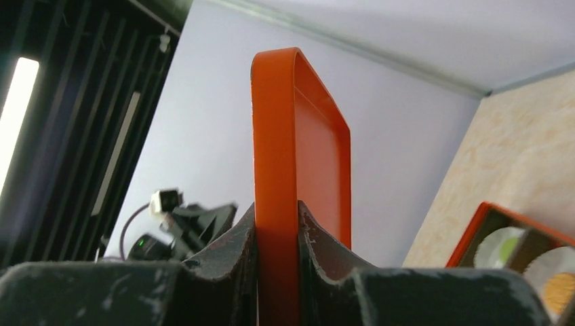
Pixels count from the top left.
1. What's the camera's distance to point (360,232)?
0.913m.
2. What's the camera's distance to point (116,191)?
2.662m.
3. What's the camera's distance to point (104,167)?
2.469m.
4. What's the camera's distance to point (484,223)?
0.484m.
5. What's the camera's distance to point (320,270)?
0.068m.
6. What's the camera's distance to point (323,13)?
0.758m.
